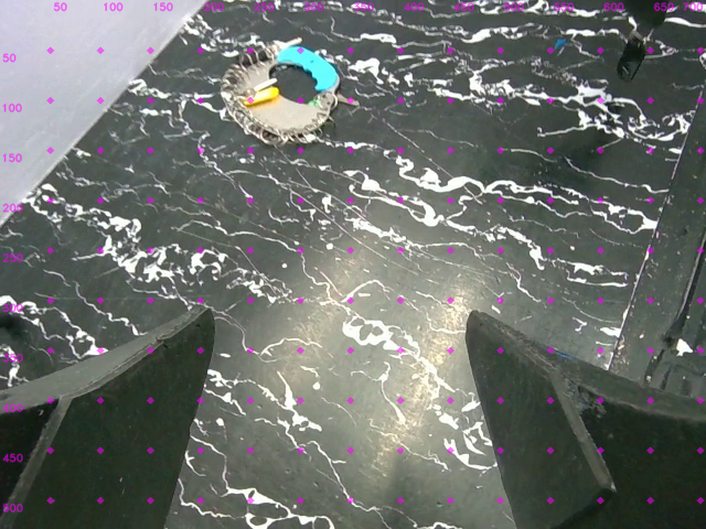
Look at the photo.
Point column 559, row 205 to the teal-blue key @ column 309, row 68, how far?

35.5 cm

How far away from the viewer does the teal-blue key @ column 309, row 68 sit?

55.6 cm

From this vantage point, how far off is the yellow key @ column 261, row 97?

54.8 cm

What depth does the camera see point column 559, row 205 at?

39.1 cm

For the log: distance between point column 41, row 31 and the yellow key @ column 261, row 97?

29.2 cm

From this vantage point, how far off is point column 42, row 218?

55.7 cm

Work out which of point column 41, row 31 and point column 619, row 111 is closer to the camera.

point column 619, row 111

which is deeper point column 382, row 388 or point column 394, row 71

point column 394, row 71

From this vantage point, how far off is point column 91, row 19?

58.4 cm

